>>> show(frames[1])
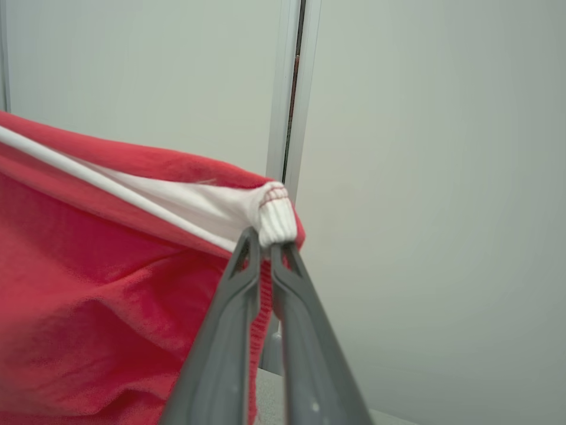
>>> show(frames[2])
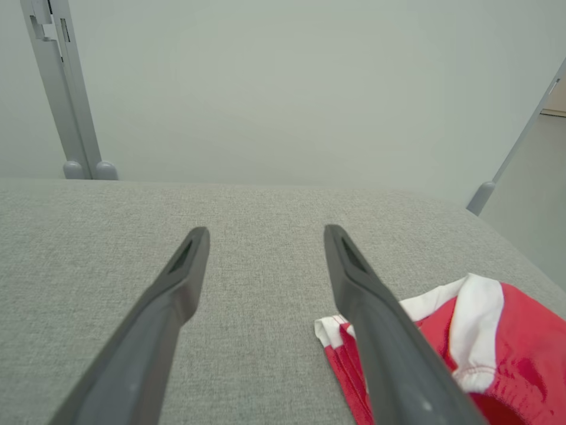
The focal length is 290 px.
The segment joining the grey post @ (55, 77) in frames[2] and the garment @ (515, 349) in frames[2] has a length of 0.698 m.
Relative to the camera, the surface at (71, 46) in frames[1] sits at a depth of 0.619 m.
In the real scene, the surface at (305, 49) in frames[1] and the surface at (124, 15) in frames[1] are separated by 0.403 m, point to point.
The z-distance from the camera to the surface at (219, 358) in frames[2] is 0.171 m.
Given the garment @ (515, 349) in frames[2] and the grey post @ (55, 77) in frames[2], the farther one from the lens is the grey post.
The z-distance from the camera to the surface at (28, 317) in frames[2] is 0.165 m.
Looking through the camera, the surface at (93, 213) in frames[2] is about 0.258 m away.
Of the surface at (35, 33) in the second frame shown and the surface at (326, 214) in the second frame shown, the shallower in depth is the surface at (326, 214) in the second frame shown.
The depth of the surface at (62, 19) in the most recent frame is 0.435 m.
